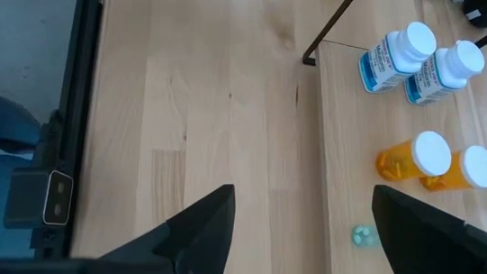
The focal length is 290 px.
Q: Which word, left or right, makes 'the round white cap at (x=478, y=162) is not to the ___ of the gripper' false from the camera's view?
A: Right.
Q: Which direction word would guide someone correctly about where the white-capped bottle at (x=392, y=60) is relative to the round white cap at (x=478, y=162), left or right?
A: Left.
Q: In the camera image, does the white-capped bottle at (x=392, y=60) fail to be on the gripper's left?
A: Yes.
